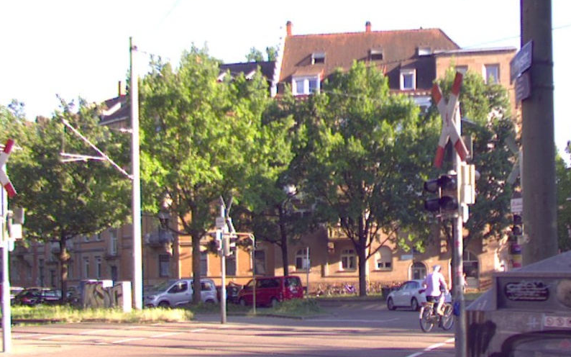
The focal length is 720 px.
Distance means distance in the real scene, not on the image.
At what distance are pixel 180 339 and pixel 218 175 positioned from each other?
516 inches

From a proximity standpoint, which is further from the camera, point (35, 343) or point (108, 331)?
point (108, 331)

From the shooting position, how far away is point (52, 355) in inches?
610

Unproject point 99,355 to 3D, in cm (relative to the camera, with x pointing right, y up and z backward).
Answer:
(-391, -366, -1534)

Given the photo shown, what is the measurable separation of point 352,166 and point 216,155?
12.6 m

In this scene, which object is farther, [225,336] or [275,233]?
[275,233]

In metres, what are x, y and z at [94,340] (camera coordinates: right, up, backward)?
(-5.28, -4.38, -20.27)

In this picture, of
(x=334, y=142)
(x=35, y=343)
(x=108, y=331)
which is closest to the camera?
(x=35, y=343)

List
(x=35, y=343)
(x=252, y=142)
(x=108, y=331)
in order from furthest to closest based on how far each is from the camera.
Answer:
(x=252, y=142), (x=108, y=331), (x=35, y=343)

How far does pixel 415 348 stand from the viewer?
15.2 meters

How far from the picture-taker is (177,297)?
36176mm

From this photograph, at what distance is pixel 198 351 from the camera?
15.8 metres

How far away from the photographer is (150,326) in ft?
80.6

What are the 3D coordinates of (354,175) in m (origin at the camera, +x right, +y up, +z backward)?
(4.86, 0.20, -50.11)

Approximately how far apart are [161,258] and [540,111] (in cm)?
5980

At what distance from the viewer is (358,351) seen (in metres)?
14.8

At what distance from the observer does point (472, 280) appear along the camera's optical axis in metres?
62.9

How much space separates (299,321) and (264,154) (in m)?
9.01

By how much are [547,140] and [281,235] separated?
159 feet

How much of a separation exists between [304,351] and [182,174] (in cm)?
1694

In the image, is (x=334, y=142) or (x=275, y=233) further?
(x=275, y=233)

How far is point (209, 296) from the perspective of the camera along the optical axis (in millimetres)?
37512

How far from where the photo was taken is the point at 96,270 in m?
71.3
